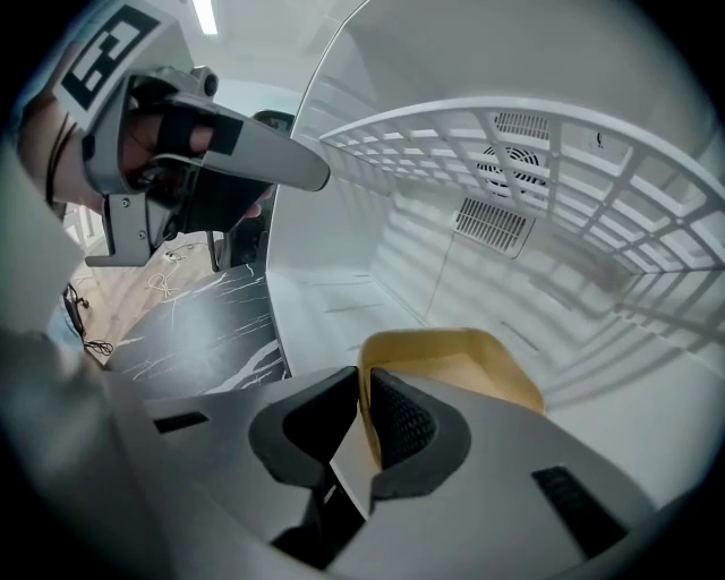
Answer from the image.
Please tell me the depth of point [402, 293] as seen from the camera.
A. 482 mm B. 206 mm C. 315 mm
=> C. 315 mm
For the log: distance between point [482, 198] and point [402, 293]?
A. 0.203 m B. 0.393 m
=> A. 0.203 m
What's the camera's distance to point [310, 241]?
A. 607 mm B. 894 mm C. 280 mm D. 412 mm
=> C. 280 mm
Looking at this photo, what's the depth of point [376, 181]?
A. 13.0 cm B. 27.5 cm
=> B. 27.5 cm
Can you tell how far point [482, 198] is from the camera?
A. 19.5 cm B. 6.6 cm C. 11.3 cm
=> A. 19.5 cm
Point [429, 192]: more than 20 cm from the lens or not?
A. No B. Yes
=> B. Yes
